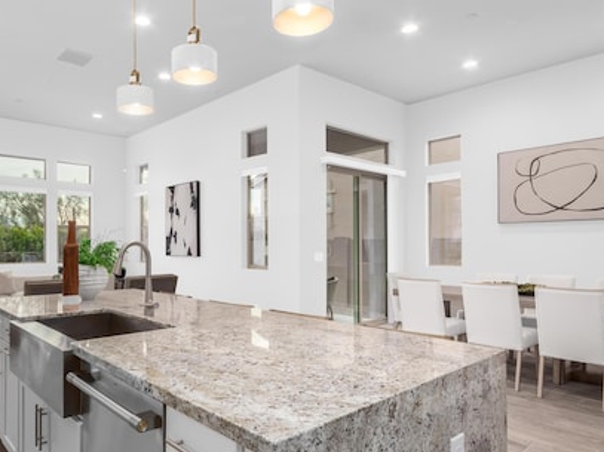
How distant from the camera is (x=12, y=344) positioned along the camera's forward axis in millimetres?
1965

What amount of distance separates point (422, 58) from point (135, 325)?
4795 mm

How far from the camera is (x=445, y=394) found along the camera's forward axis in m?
1.28

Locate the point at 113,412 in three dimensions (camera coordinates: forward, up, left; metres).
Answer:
(1.19, -0.54, 0.54)

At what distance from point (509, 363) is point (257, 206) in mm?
3403

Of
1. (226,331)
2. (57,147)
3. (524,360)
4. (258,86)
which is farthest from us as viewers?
(57,147)

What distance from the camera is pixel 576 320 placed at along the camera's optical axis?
366 centimetres

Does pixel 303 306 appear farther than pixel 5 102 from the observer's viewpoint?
No

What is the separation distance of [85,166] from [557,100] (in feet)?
25.0

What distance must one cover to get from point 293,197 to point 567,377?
3.21 metres

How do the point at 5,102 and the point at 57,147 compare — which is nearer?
the point at 5,102

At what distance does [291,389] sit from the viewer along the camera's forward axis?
109 cm

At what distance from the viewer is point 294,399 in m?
1.01

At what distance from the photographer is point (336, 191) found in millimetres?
6312

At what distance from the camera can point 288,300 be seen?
217 inches

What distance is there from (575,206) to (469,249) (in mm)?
1297

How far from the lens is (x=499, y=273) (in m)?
5.89

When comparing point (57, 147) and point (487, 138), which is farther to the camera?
point (57, 147)

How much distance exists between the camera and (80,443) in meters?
1.45

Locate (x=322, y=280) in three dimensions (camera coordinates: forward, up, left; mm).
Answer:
(5740, -702, -226)

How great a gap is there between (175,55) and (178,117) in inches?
208

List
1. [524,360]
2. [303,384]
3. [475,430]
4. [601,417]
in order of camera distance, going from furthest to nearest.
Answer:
1. [524,360]
2. [601,417]
3. [475,430]
4. [303,384]

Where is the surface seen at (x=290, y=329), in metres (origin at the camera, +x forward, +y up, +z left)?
(1.87, -0.44, 0.06)
